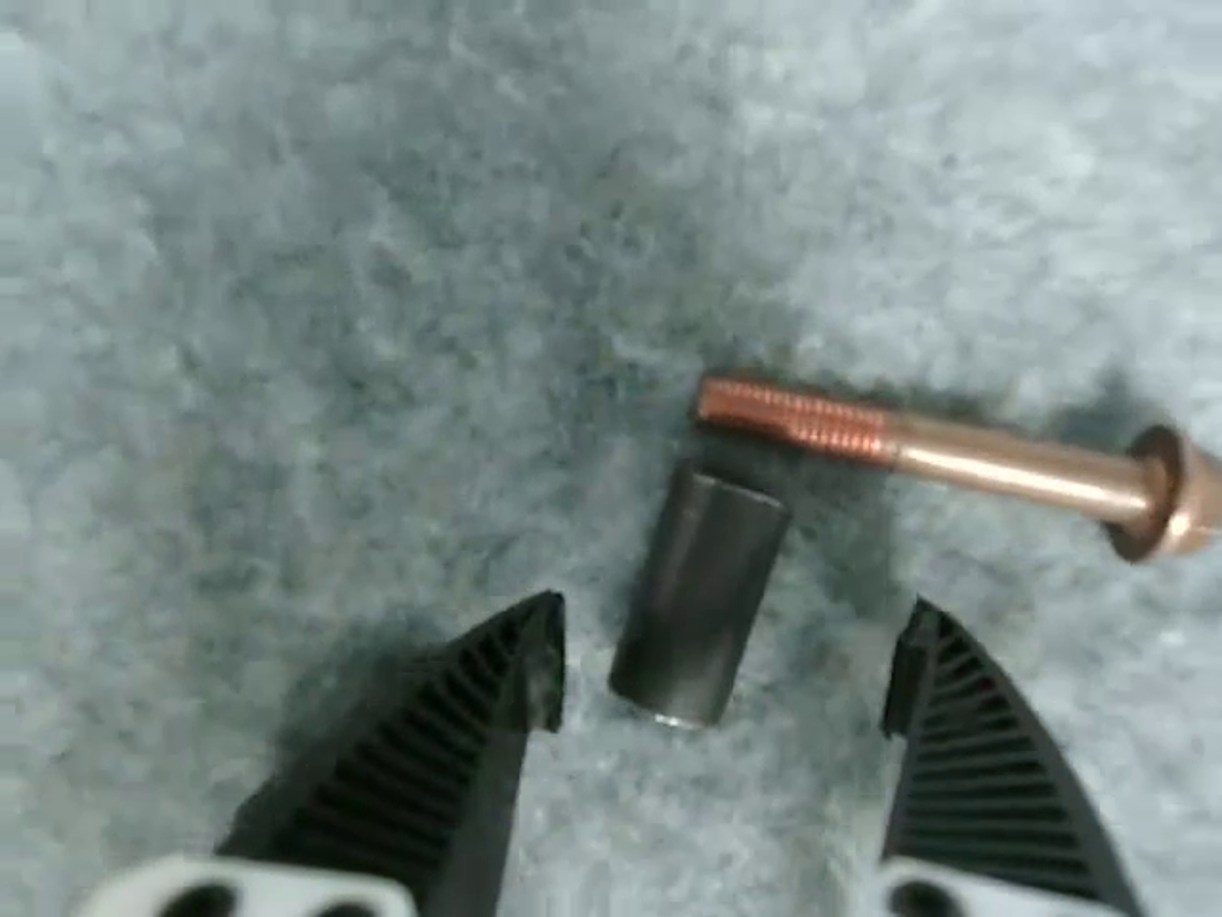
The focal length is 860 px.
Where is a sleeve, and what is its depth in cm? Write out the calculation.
Location: (701, 598)
Edge pixels: (658, 713), (735, 485)
Size in pixels = sqrt((735 - 658)^2 + (713 - 485)^2) = 241 px
Physical size: about 3.5 cm
Distance from the camera = focal length * physical size / size in pixels = 860 * 3.5 / 241 = 12.5 cm
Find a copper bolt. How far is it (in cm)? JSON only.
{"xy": [955, 461], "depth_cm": 12.4}
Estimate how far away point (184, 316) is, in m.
0.136
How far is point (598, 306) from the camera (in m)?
0.134
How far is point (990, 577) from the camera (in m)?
0.132
